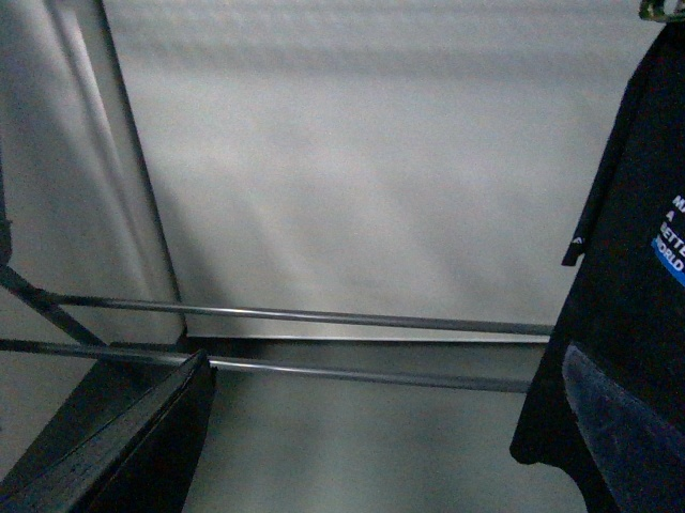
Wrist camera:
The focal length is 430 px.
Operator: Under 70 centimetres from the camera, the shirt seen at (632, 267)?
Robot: Yes.
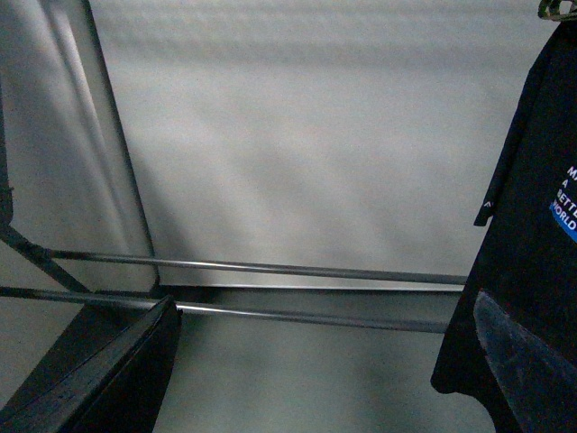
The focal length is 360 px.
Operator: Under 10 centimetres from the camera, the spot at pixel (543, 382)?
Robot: Yes.
